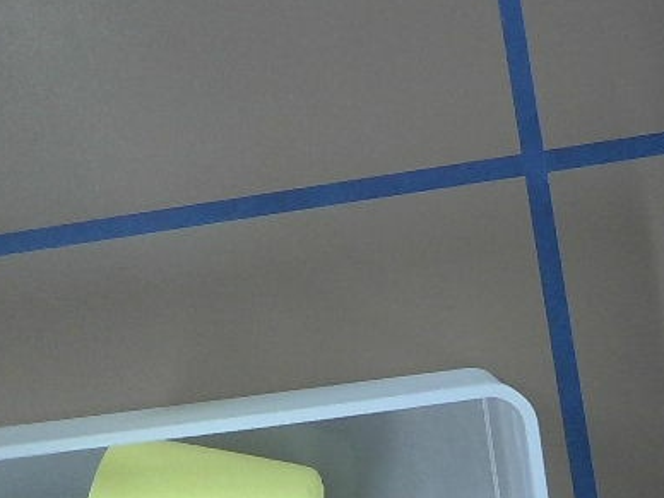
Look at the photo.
From the camera, how far is the point at (x=35, y=272)? Tell me briefly.
The point at (x=35, y=272) is at a depth of 0.385 m.
Checking: how far is the point at (x=204, y=438) from my camera right now? Tell me briefly.
In this image, the depth of the point at (x=204, y=438) is roughly 0.368 m.
Checking: how far is the point at (x=529, y=397) from my camera right now? Tell me briefly.
In camera coordinates, the point at (x=529, y=397) has a depth of 0.346 m.
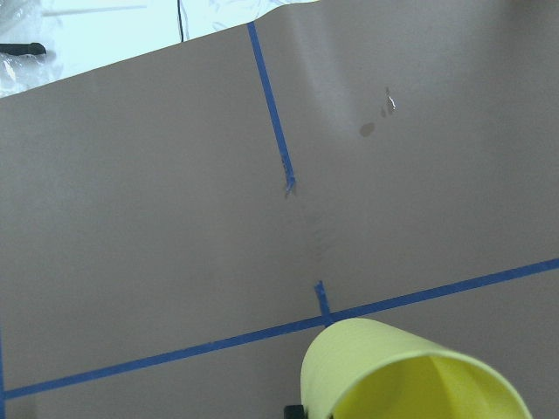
From the camera, how far is the point at (x=487, y=160)? Tell me briefly.
The point at (x=487, y=160) is at a depth of 0.459 m.
Checking: how far is the point at (x=323, y=127) from my camera right now? Tell me briefly.
In this image, the depth of the point at (x=323, y=127) is roughly 0.503 m.
Checking: how far is the point at (x=129, y=147) from my camera right now? Tell me briefly.
In camera coordinates, the point at (x=129, y=147) has a depth of 0.548 m.
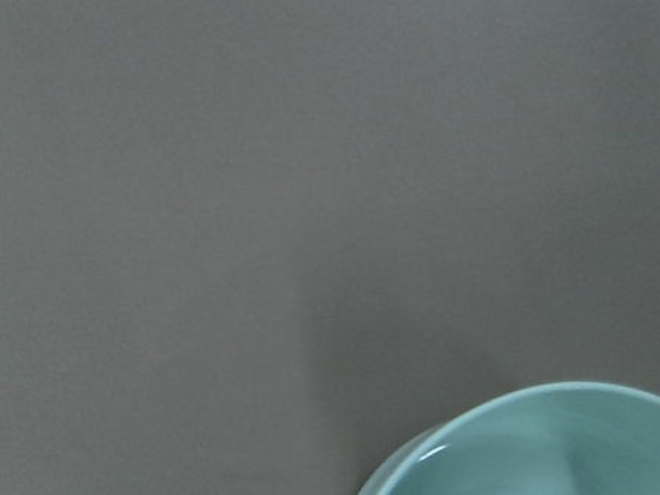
From the camera, how far is the point at (x=144, y=370)? Tell me briefly.
The point at (x=144, y=370) is at a depth of 0.182 m.
Checking: how far is the point at (x=546, y=319) from my camera right now? Tell me briefly.
In this image, the depth of the point at (x=546, y=319) is roughly 0.206 m.
Checking: how far is the point at (x=124, y=162) from my camera right now? Tell me briefly.
In camera coordinates, the point at (x=124, y=162) has a depth of 0.190 m.
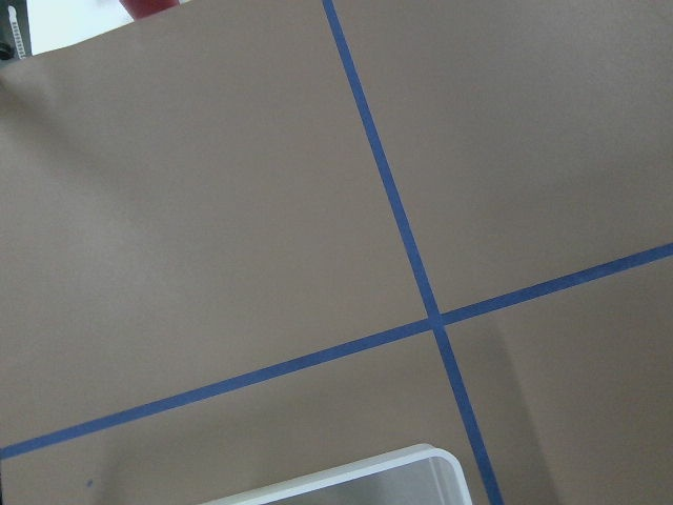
From the camera, how far is the point at (x=658, y=432)? Tell me briefly.
The point at (x=658, y=432) is at a depth of 0.358 m.
Checking: how far is the point at (x=527, y=383) from my camera right now? Tell me briefly.
In this image, the depth of the point at (x=527, y=383) is roughly 0.379 m.
Checking: how far is the point at (x=544, y=324) from my camera right now? Tell me briefly.
In camera coordinates, the point at (x=544, y=324) has a depth of 0.388 m.
